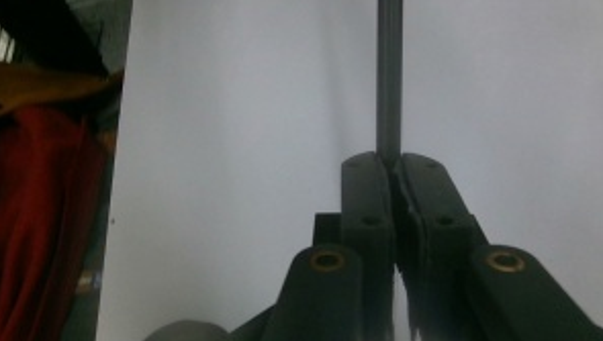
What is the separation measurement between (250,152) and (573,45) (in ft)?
0.51

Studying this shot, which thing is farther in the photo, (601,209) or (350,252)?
(601,209)

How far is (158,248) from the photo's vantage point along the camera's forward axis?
0.20 metres

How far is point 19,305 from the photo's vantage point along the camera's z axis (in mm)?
240

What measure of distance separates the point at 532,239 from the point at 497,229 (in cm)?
1.3

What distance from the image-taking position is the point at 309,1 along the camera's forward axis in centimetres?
23.6

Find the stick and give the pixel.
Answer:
(389,31)

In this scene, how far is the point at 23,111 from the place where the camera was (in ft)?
1.10

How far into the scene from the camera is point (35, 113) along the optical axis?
1.098 feet

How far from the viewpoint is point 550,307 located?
0.182 ft

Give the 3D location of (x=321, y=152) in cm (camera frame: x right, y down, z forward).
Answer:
(1.0, -0.8, 19.7)

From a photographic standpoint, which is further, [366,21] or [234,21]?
[234,21]

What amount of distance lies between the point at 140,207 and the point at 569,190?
0.18 metres

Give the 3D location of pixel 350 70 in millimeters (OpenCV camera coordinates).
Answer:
(24, -48, 211)

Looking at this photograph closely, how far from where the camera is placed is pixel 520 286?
6.1cm

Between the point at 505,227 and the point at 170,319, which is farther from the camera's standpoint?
the point at 170,319

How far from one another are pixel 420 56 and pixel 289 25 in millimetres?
72

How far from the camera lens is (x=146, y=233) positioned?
20.3cm
